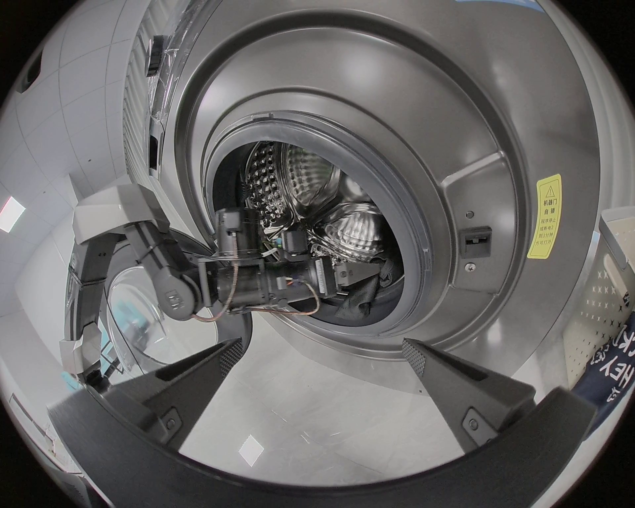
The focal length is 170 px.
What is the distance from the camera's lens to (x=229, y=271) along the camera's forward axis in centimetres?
18.4

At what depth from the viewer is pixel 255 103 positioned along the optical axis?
0.347 feet

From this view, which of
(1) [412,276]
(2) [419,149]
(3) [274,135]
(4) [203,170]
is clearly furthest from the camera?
(4) [203,170]

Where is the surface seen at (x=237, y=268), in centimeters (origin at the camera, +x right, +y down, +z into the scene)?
(-8.9, 1.7, 18.0)

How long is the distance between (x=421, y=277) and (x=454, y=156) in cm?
9.3

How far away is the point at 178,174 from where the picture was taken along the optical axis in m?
0.22

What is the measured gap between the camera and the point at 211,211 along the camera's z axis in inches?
9.30

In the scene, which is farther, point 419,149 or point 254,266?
point 254,266

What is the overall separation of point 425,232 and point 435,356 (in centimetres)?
7.7

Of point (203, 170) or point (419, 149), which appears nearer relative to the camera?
point (419, 149)

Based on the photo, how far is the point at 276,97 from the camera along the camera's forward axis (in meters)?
0.10

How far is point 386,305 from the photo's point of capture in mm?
241

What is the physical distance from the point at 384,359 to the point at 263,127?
1.152ft

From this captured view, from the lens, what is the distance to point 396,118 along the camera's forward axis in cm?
7.6

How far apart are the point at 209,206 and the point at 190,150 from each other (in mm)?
87

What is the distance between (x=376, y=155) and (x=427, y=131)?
33 millimetres

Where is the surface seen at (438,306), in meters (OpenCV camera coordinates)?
(0.115, 0.051, 0.140)

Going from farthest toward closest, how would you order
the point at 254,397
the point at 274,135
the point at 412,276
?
the point at 254,397
the point at 412,276
the point at 274,135

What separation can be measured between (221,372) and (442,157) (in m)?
0.17

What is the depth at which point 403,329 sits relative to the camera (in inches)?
7.37

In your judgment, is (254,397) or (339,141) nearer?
(339,141)

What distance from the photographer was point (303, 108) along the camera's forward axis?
0.311ft

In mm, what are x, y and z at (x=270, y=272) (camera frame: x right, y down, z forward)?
(-55, 21, 194)
